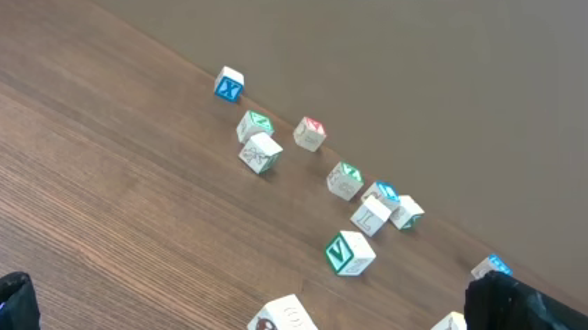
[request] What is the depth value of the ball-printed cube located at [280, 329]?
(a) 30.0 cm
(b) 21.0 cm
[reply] (a) 30.0 cm
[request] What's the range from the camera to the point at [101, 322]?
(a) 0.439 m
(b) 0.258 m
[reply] (b) 0.258 m
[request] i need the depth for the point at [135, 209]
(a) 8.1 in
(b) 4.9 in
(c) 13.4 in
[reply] (c) 13.4 in
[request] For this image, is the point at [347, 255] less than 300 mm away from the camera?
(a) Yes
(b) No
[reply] (b) No
